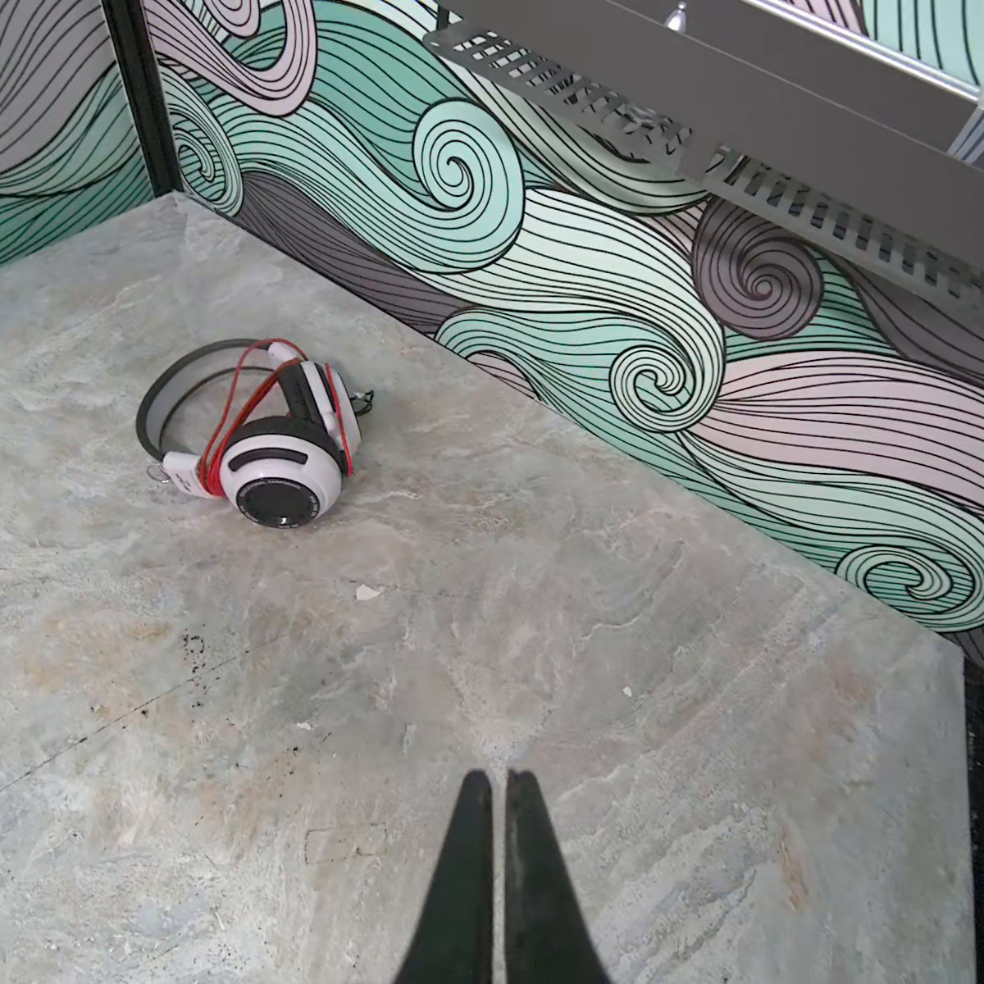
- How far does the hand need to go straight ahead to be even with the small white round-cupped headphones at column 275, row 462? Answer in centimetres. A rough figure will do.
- Looks like 35 cm.
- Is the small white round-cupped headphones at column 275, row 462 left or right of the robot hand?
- Going by the photo, left.
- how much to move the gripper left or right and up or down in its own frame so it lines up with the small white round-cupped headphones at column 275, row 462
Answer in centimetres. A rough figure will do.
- Go 17 cm left and 10 cm down.
